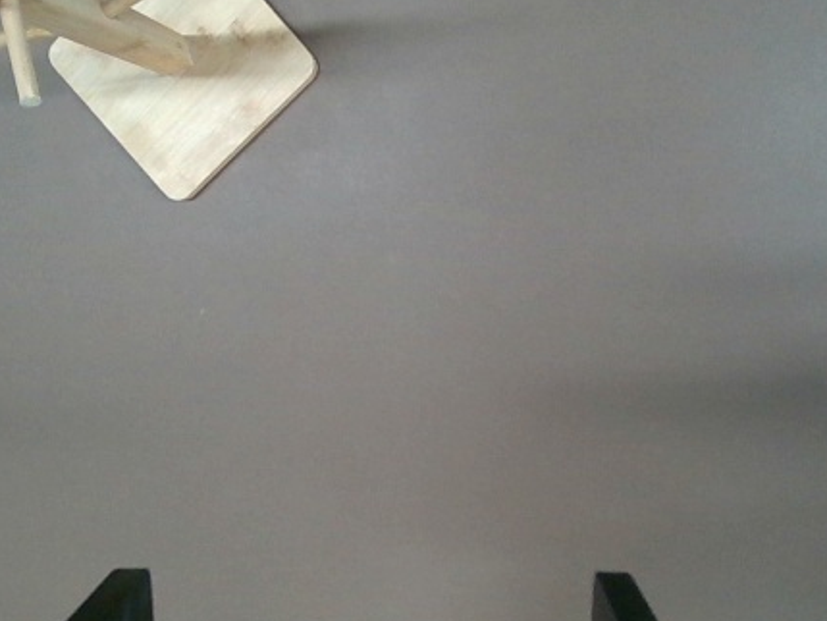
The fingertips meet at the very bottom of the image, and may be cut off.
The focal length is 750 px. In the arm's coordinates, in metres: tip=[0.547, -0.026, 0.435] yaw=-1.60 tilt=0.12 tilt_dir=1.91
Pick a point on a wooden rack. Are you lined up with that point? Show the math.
Wooden rack: pixel (85, 22)
Where the gripper would land: (470, 334)
Error right in the image ≈ -0.212 m
Error up in the image ≈ 0.208 m
Image right, in the arm's axes = (cos(yaw), sin(yaw)) = (cos(-1.60), sin(-1.60)) = (-0.029, -1.000)
Image up, in the arm's axes = (-sin(yaw), cos(yaw)) = (1.000, -0.029)
Move = error right × image right + error up × image up = -0.212 × (-0.029, -1.000) + 0.208 × (1.000, -0.029) = (0.214, 0.206) m
New position = tip + move = (0.547, -0.026) + (0.214, 0.206) = (0.761, 0.180) m
Length of the move = √(0.214² + 0.206²) = 0.297 m
Lined up (within 0.02 m)? 0.297 ≥ 0.02, so no
